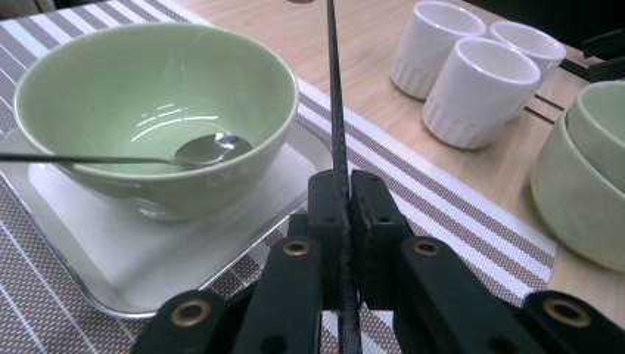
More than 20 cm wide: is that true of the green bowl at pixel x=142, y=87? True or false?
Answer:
false
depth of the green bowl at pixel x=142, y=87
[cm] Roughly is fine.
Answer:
19 cm.
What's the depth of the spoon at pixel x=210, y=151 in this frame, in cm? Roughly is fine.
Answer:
19 cm from the camera.
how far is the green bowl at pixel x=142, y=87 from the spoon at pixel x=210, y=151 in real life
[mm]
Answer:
The distance is about 58 mm.
